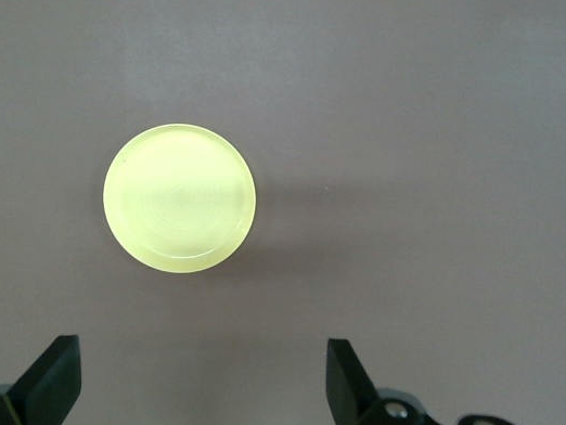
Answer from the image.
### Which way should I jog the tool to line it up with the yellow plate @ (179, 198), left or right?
From the hand's current position, the yellow plate is to the left.

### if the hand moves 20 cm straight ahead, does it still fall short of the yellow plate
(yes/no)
Yes

